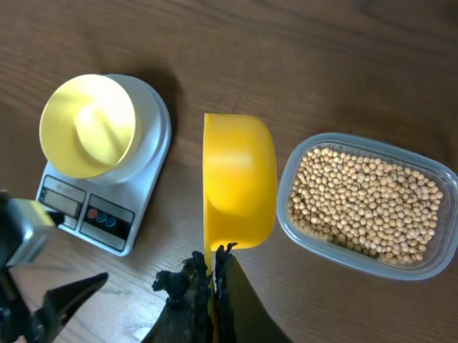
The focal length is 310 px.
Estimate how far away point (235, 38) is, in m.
0.408
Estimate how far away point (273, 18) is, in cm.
40.1
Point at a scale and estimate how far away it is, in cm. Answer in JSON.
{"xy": [102, 203], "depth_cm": 39.7}
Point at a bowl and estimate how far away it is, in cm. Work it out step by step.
Location: (343, 143)
Endpoints: (350, 267), (391, 146)
Size in the image = √((391 - 350)² + (267 - 146)²) = 128 px
True size ≈ 12.3 cm
Depth = focal length · true size / size in the image = 310 · 12.3 / 128 = 29.8 cm
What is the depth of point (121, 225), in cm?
39.1
